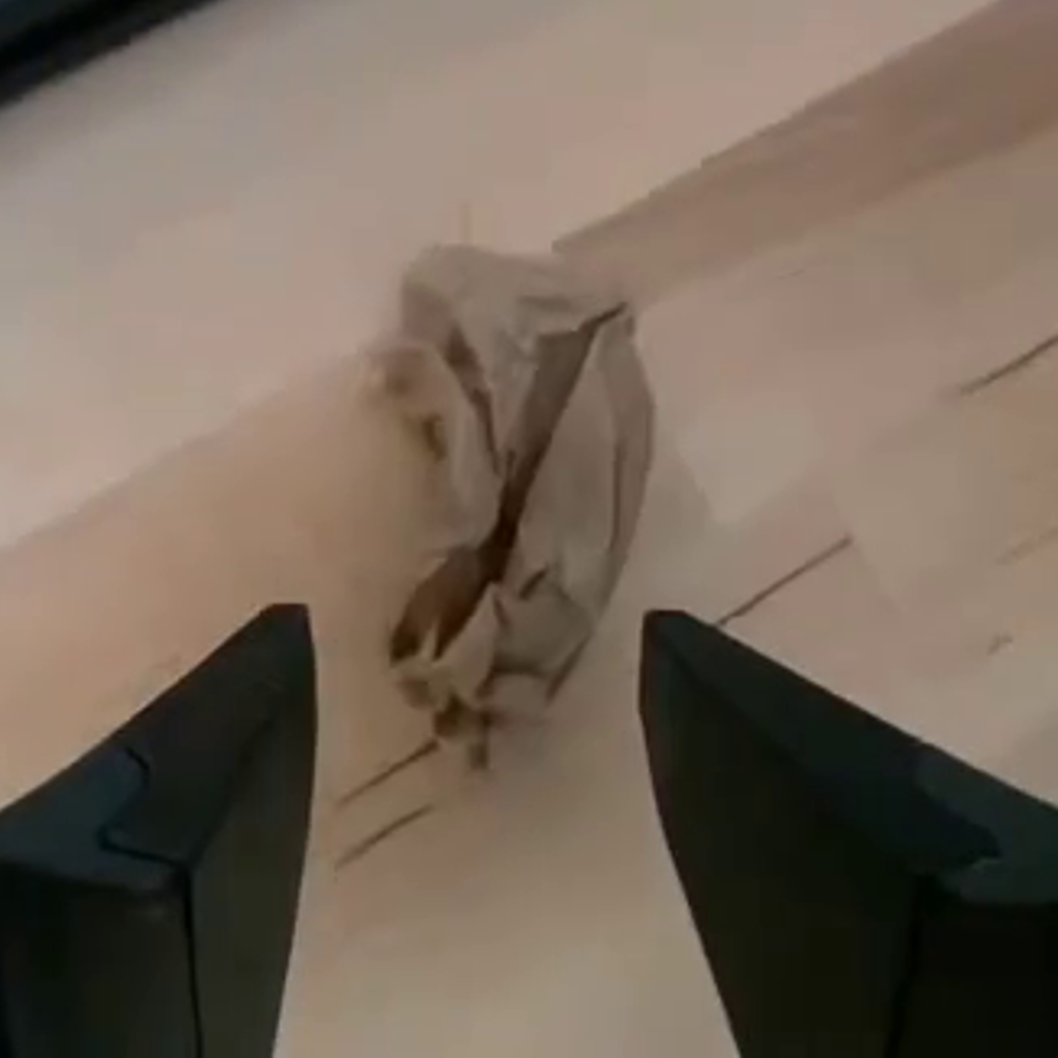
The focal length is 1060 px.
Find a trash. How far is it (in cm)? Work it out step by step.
Location: (514, 381)
Edge pixels: (516, 258), (516, 715)
Apparent size = 715 − 258 = 457 px
Physical size ≈ 5.7 cm
Distance = focal length × physical size / apparent size = 1060 × 5.7 / 457 = 13.2 cm
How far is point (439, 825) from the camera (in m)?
0.135
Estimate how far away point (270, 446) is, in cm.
13.8
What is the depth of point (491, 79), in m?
0.144
